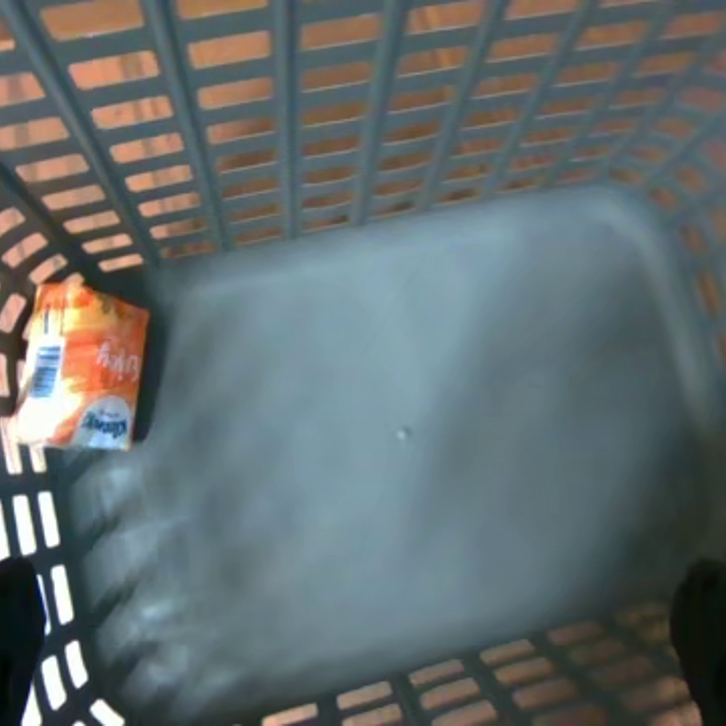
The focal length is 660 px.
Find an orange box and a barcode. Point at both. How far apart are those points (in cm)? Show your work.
Orange box: at (79, 384), depth ≈ 30.1 cm
Barcode: at (53, 351), depth ≈ 29.9 cm
Gap across the image ≈ 1.9 cm
Depth gap = 30.1 - 29.9 = 0.2 cm
Straight-line distance = √(gap across the image² + depth gap²) = √(1.9² + 0.2²) = 1.9 cm
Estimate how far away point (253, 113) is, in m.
0.240
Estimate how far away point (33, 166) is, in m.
0.242
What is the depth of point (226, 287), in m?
0.359
